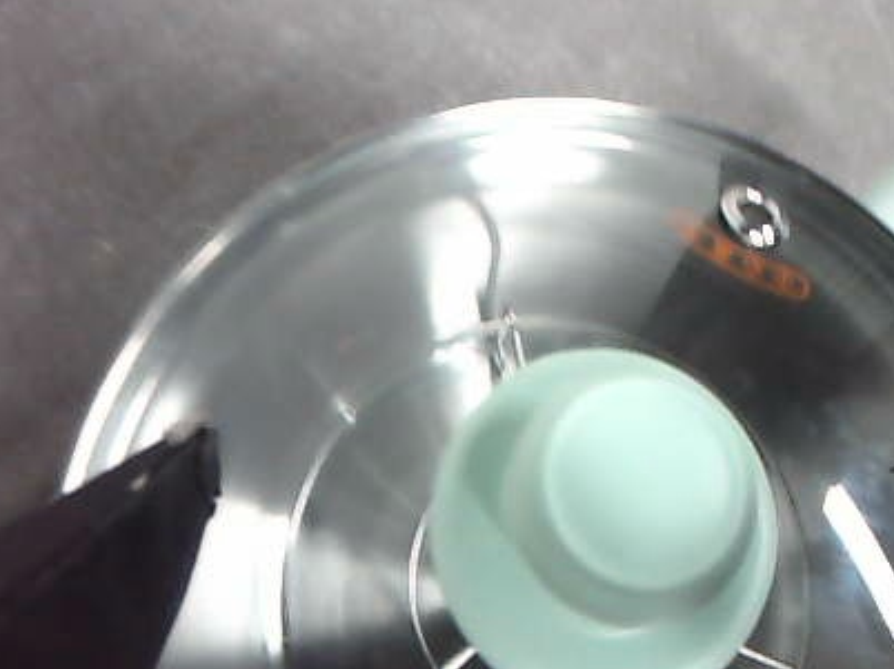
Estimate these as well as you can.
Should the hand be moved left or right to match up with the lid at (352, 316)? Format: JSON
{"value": "left"}
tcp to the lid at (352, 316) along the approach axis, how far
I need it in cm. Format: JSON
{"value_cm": 6.4}
